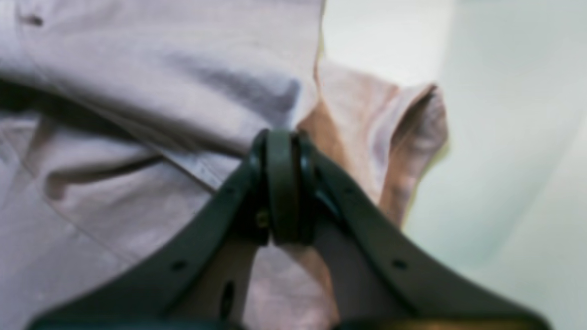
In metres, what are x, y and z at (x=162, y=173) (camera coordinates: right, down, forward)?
(-0.072, 0.005, 0.151)

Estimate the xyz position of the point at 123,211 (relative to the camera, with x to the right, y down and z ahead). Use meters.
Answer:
(-0.093, 0.026, 0.149)

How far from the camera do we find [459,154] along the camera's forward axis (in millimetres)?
176

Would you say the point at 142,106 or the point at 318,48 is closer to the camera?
the point at 142,106

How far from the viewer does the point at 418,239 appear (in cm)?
17.0

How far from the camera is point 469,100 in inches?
7.06

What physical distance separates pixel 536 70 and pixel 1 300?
35.6 centimetres

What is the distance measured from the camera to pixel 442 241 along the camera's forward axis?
0.560 ft

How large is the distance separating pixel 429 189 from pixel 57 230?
0.707 ft

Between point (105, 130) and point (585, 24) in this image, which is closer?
point (105, 130)

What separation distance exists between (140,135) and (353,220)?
0.125 meters

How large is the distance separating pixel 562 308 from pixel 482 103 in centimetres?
14.5

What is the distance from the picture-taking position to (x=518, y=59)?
18.4cm

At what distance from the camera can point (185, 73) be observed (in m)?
0.145

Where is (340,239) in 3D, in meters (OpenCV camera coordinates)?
(0.013, 0.021, 0.076)

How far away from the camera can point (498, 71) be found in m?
0.183

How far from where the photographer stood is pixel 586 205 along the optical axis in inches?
7.12

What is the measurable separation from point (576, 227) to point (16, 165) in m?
0.341

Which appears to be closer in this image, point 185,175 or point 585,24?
point 185,175

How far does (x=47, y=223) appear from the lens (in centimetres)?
14.5

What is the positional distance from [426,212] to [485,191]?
0.137 feet
